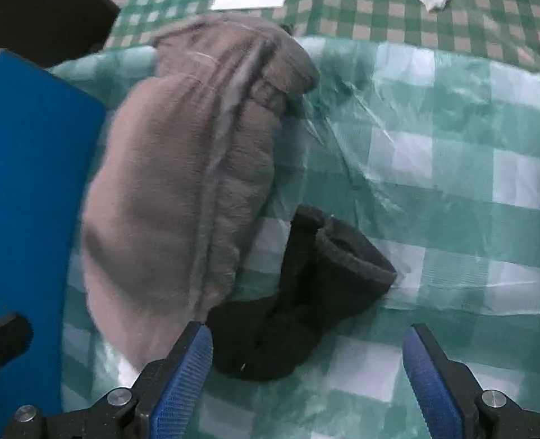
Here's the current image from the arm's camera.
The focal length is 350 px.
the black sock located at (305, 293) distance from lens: 153 millimetres
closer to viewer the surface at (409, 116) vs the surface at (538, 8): the surface at (409, 116)
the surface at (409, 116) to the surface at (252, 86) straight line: 85 millimetres
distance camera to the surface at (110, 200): 161 millimetres
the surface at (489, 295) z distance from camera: 145 millimetres
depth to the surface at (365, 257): 151 millimetres
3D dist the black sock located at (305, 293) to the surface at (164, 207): 76 millimetres
